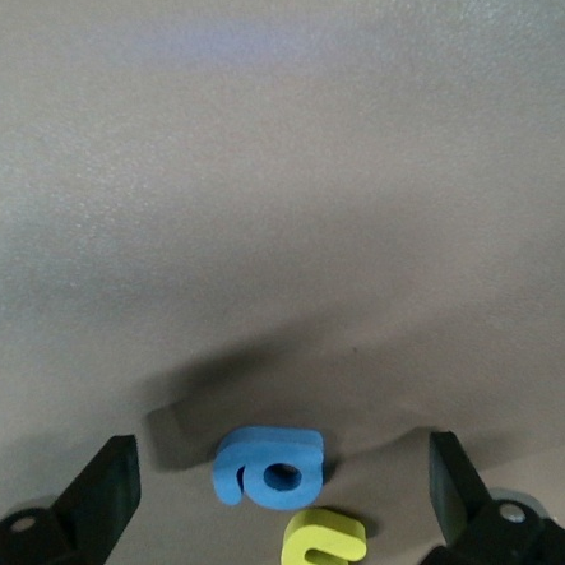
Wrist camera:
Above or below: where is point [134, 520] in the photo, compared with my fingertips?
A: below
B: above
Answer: A
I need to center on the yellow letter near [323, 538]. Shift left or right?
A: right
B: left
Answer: A
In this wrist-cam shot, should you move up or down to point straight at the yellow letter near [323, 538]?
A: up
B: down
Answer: B
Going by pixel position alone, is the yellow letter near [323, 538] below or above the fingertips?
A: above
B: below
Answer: B
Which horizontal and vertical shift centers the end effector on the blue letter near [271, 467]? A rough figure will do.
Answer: 4 millimeters left, then 2 millimeters down
